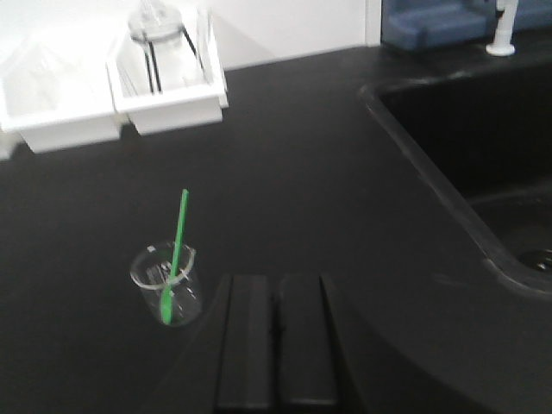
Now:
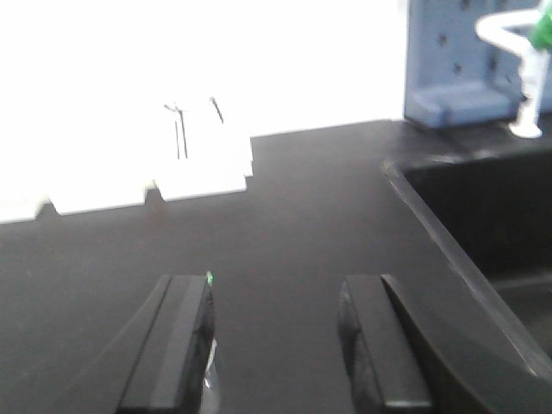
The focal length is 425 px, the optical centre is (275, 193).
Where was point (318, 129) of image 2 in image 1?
[294, 60]
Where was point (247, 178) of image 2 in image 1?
[223, 109]
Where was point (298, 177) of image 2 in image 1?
[275, 106]
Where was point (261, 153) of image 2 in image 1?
[236, 85]
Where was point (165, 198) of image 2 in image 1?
[141, 133]
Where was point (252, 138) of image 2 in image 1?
[226, 71]
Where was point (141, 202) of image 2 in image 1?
[117, 137]
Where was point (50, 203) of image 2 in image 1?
[24, 142]
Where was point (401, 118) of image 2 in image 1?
[378, 43]
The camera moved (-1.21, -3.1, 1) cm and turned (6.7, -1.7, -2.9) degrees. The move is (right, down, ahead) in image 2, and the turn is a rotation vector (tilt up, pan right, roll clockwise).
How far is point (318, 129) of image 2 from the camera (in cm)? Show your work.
Match in image 1: (294, 60)
Lens distortion: small
With the camera's turn undone = (294, 60) rotated by (-6.7, 1.7, 2.9) degrees = (311, 114)
Shift in y = 114 - 129 = -15 px
Pixels from centre = 114 - 193 = -79 px
Depth = (focal length · move down - pixels from centre · move ahead) / shift = (425 · (-3.1) - (-79) · 1) / (-15) = (-1317.5 - (-79)) / (-15) = -1238.5 / (-15) = 82.6 cm
